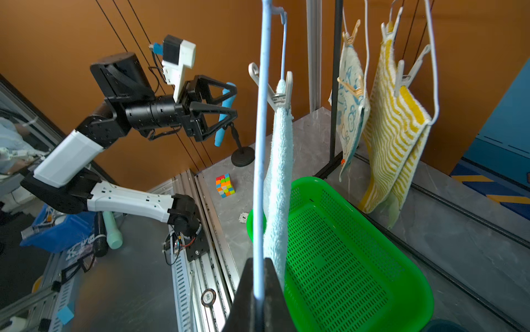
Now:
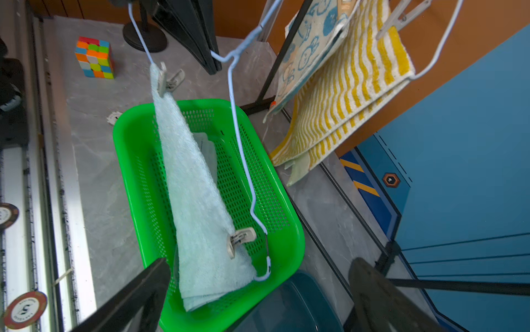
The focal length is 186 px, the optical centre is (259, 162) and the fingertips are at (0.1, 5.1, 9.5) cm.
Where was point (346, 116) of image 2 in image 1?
[402, 160]
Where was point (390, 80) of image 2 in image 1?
[415, 129]
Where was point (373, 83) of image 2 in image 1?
[405, 133]
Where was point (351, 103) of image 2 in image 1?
[399, 149]
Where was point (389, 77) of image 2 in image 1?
[414, 127]
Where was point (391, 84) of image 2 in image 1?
[418, 131]
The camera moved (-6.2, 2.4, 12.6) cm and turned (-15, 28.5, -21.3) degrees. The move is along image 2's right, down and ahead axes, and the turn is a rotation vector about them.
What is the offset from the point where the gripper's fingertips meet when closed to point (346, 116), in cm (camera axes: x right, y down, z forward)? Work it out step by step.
In image 1: (402, 160)
Lens distortion: small
Without the rotation = (402, 160) rotated by (15, -28.5, 21.3) degrees = (292, 143)
Disparity in x = 292 - 346 = -54 px
Pixels from centre = 292 - 259 = 33 px
Depth = (focal length * move right - pixels from centre * move ahead) / disparity = (186 * (-6.2) - 33 * 12.6) / (-54) = (-1153.2 - 415.8) / (-54) = -1569 / (-54) = 29.1 cm
Right of the camera: about 13.7 cm
Down from the camera: about -6.6 cm
From the fingertips = (right, down, depth) - fingertips = (13.7, -6.6, 29.1) - (0.1, 5.1, 9.5) = (13.6, -11.7, 19.6) cm
If I closed now, would that point be between the fingertips? no
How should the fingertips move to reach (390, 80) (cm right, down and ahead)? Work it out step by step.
In image 1: (415, 129)
Lens distortion: small
Without the rotation = (415, 129) rotated by (15, -28.5, 21.3) degrees = (310, 124)
Disparity in x = 310 - 390 = -80 px
Pixels from centre = 310 - 259 = 51 px
Depth = (focal length * move right - pixels from centre * move ahead) / disparity = (186 * (-6.2) - 51 * 12.6) / (-80) = (-1153.2 - 642.6) / (-80) = -1795.8 / (-80) = 22.4 cm
Right of the camera: about 15.8 cm
Down from the camera: about -9.2 cm
From the fingertips = (right, down, depth) - fingertips = (15.8, -9.2, 22.4) - (0.1, 5.1, 9.5) = (15.7, -14.3, 12.9) cm
If I closed now, would that point be between the fingertips? no
